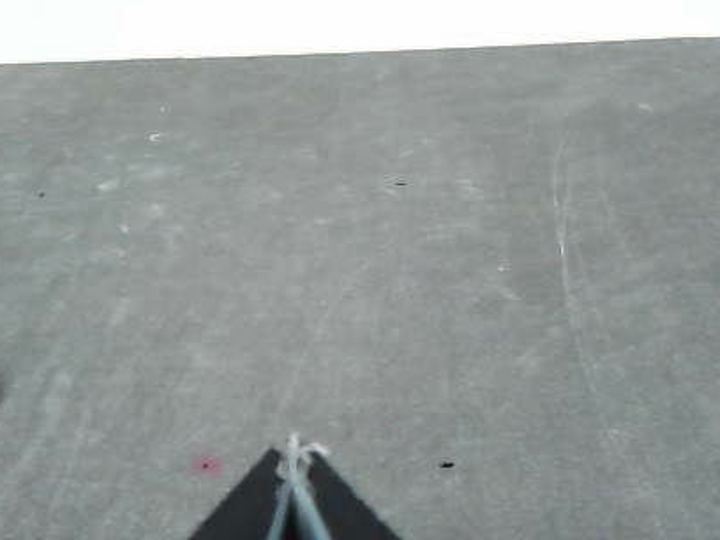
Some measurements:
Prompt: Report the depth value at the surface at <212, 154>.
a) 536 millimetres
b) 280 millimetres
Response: a

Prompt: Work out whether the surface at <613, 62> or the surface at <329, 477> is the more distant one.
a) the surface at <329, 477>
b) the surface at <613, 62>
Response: b

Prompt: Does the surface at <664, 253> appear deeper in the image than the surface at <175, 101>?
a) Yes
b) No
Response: b

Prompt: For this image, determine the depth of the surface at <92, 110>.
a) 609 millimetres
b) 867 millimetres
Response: a

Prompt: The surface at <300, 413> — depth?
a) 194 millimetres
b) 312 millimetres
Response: b

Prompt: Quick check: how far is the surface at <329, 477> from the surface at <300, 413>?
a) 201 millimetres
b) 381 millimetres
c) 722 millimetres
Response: a

